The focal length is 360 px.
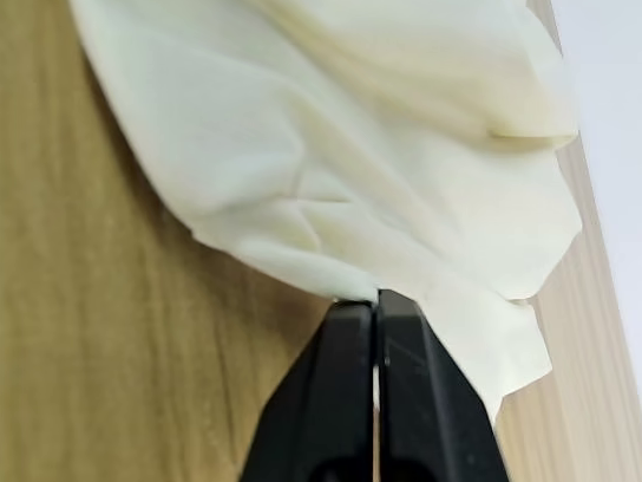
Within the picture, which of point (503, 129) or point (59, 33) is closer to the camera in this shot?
point (59, 33)

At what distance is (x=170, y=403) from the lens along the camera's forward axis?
81 mm

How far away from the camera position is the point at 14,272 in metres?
0.078

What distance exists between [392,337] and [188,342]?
0.050 m

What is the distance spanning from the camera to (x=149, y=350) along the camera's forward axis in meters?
0.082

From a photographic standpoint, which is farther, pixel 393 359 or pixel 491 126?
pixel 491 126

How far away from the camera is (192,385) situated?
0.084m

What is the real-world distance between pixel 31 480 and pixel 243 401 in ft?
0.150

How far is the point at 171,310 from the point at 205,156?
0.127 feet

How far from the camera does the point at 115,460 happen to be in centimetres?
7.8

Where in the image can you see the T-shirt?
[346, 147]

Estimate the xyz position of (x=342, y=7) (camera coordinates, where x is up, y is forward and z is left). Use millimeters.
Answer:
(75, 124, -7)

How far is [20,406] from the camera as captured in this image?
77 mm

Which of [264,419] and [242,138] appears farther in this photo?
[242,138]

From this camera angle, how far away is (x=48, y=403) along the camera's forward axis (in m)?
0.078

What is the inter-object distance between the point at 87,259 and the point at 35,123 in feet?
0.106

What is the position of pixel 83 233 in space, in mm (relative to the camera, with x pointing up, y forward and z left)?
(1, 83, 52)

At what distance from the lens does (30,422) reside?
7.7 cm
